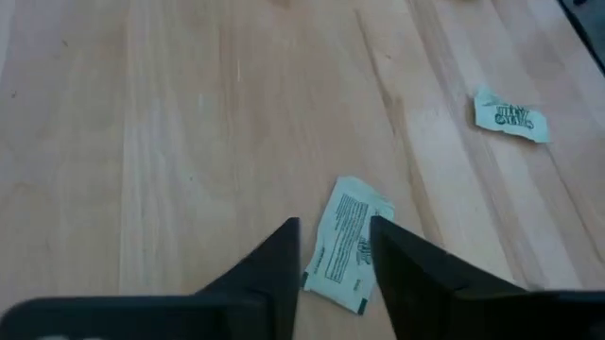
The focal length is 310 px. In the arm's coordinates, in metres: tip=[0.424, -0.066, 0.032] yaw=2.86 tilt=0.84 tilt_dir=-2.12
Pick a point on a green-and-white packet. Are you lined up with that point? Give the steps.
Green-and-white packet: at (338, 277)
Where the gripper would land if lowered straight down: (305, 247)
Gap right in the image ≈ 0.016 m
Gap up in the image ≈ -0.012 m
Image right, in the arm's axes = (cos(yaw), sin(yaw)) = (cos(2.86), sin(2.86)) = (-0.961, 0.278)
Image up, in the arm's axes = (-sin(yaw), cos(yaw)) = (-0.278, -0.961)
Move = gap right × image right + gap up × image up = 0.016 × (-0.961, 0.278) + (-0.012) × (-0.278, -0.961) = (-0.012, 0.016) m
Target = tip + move = (0.424, -0.066) + (-0.012, 0.016) = (0.412, -0.050) m
Length of the move = √((-0.012)² + 0.016²) = 0.02000 m
Lined up (within 0.02 m)? 0.02000 ≥ 0.02, so no
